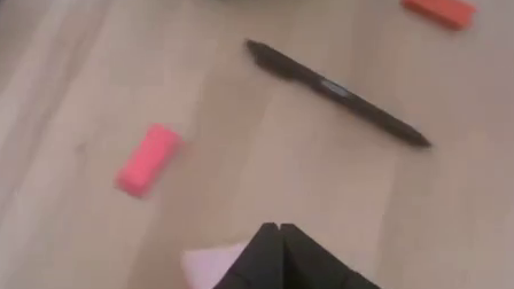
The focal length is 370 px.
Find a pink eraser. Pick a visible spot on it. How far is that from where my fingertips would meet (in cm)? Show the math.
Where the fingertips would meet: pixel (271, 245), depth ≈ 10.9 cm
Pink eraser: pixel (147, 157), depth ≈ 24.4 cm
Ahead = object depth - fingertip depth = 24.4 - 10.9 = 13.5 cm
Right of the fingertips ≈ -6.8 cm
Down from the fingertips ≈ -3.4 cm
Straight-line distance = √(ahead² + right² + down²) = √(13.5² + (-6.8)² + (-3.4)²) = 15.5 cm
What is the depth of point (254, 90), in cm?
26.4
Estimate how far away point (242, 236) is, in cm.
23.4
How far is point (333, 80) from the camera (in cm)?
26.5
